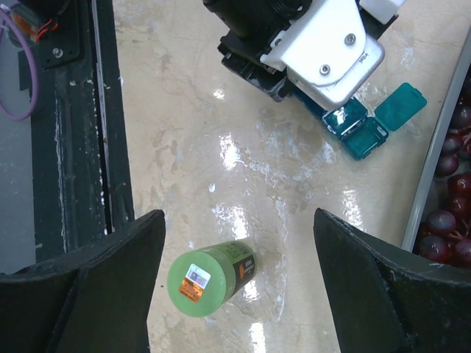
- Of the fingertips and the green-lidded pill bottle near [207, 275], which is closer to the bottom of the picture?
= The green-lidded pill bottle near [207, 275].
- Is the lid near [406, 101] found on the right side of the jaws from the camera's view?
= Yes.
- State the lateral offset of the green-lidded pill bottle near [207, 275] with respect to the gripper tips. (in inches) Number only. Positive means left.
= 1.0
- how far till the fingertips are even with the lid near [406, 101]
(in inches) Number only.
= 5.5
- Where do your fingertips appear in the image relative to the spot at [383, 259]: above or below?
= Above.
